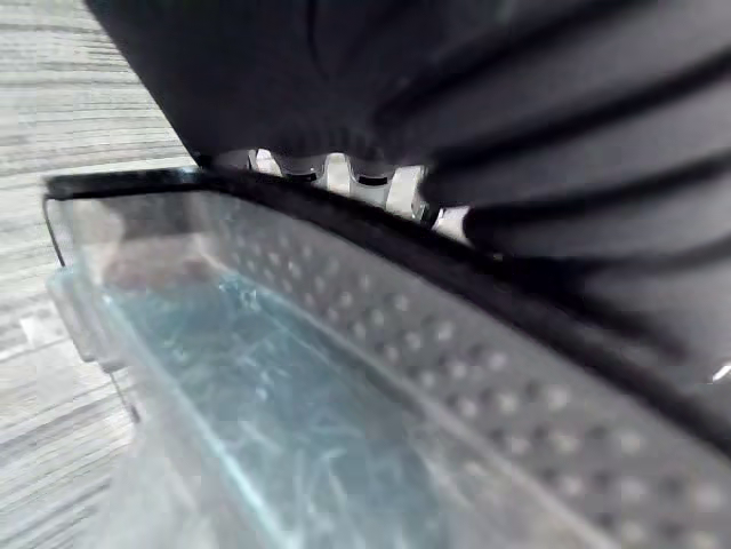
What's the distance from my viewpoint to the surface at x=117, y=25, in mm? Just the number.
67
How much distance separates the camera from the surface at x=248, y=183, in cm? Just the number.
8.4
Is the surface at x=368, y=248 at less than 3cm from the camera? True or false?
False.
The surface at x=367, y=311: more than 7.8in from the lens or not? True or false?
False.
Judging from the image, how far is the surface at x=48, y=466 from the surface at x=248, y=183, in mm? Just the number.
516
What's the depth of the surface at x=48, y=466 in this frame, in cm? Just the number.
39.2
